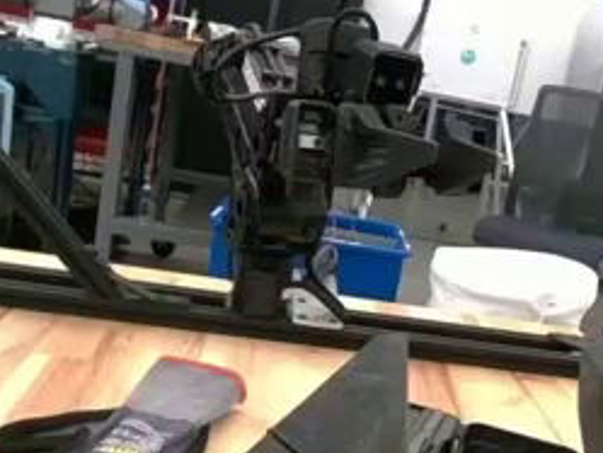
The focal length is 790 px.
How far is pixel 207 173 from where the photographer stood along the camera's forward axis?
11.588 ft

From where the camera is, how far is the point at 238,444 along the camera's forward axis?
1.842ft

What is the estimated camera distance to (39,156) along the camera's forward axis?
2615 millimetres

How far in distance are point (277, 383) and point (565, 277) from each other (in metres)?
1.422

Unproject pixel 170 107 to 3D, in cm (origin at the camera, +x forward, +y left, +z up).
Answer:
(335.4, 51.8, 48.5)

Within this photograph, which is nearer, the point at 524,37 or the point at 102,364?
the point at 102,364

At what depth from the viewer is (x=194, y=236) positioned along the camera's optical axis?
287.2 centimetres

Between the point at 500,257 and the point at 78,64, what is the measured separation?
4.668 feet

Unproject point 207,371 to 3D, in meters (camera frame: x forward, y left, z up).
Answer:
(0.615, 0.069, -0.111)

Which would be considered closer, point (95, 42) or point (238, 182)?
point (238, 182)

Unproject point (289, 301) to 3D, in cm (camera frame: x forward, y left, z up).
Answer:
(80.0, 0.9, -7.6)

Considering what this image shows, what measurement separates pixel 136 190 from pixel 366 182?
8.713 ft

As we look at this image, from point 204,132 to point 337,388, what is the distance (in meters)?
3.463

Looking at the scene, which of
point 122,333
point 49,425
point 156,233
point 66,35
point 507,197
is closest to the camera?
point 49,425

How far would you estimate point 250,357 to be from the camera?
72.4cm

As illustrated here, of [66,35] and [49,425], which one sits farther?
[66,35]

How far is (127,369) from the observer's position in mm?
662

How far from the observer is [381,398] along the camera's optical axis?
0.084m

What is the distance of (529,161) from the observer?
3345 mm

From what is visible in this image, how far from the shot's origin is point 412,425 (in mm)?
579

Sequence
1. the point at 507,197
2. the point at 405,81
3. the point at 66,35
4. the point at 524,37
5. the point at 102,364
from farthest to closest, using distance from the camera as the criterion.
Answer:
the point at 524,37
the point at 507,197
the point at 66,35
the point at 102,364
the point at 405,81

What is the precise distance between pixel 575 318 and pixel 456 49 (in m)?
2.992

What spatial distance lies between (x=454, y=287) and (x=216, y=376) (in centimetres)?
130.9
